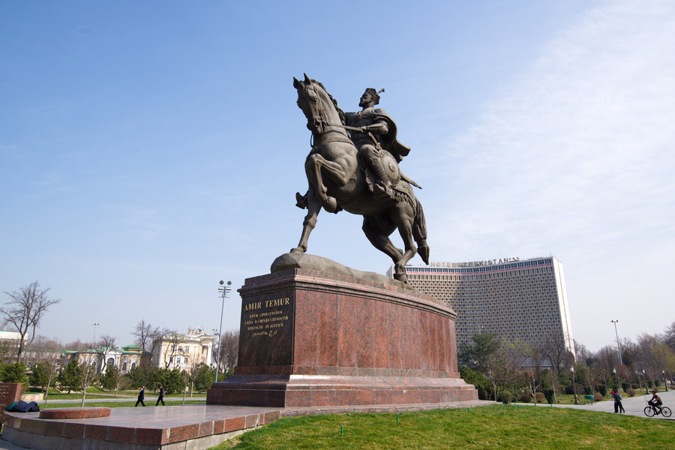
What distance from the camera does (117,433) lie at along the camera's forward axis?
4965mm

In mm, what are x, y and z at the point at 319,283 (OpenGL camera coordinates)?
(-329, -1084, -8547)

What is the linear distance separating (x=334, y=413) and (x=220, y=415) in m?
1.86

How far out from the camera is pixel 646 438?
24.8ft

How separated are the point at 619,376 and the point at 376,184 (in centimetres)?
6379

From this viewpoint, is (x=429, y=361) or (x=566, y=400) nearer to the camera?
(x=429, y=361)

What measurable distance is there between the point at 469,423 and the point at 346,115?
24.7 feet

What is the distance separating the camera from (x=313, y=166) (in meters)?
9.64

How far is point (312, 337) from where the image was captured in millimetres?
8250

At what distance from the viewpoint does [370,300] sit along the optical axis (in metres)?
9.24

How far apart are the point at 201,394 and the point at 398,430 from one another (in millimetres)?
44876

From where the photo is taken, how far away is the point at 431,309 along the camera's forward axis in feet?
35.8

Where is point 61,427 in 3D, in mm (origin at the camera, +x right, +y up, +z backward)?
(-3293, -2424, -5477)

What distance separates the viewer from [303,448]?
545cm

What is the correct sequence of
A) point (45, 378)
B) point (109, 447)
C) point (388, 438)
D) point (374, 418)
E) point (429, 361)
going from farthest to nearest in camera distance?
point (45, 378)
point (429, 361)
point (374, 418)
point (388, 438)
point (109, 447)

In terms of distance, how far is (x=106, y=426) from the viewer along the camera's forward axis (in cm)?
508

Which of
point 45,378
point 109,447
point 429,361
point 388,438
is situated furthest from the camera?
point 45,378

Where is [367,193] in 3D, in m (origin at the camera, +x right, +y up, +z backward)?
(0.70, 0.73, -10.82)

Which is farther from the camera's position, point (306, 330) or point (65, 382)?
point (65, 382)

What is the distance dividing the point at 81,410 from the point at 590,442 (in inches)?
280

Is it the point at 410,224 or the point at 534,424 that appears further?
the point at 410,224

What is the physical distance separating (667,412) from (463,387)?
17.9 m

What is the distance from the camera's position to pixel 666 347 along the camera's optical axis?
252 feet
